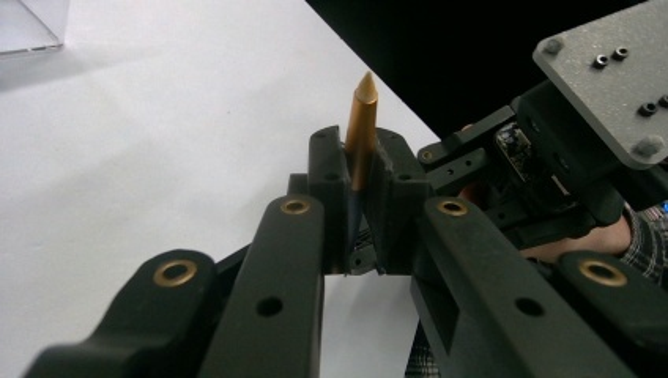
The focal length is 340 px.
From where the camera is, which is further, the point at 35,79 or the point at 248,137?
the point at 248,137

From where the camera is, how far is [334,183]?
84 mm

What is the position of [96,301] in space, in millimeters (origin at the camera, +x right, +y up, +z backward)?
(-105, -50, -151)

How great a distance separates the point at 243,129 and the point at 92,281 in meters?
0.15

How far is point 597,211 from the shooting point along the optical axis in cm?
14.7

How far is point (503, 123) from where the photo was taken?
0.17m

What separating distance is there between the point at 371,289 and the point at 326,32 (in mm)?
347

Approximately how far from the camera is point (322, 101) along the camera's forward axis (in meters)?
0.36

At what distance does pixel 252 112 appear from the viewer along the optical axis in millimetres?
283

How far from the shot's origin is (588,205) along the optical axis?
14.7 cm

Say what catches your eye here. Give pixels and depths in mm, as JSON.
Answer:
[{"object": "box", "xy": [32, 25], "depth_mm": 199}]

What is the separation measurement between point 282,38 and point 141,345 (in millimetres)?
383

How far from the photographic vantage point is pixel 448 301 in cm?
7.7

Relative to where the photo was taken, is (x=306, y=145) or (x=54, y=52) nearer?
(x=54, y=52)

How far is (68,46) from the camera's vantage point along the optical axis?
0.21 meters

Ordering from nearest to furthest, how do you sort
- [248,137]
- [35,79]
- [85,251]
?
[85,251] → [35,79] → [248,137]

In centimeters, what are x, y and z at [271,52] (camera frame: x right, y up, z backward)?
(-6.4, 14.0, -34.9)

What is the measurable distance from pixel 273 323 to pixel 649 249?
10.62 inches
